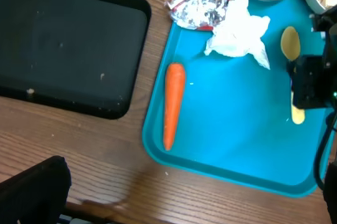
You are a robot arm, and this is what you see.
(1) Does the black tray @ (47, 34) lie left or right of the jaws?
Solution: Left.
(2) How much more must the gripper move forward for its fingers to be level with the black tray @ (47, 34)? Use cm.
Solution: 33.4 centimetres.
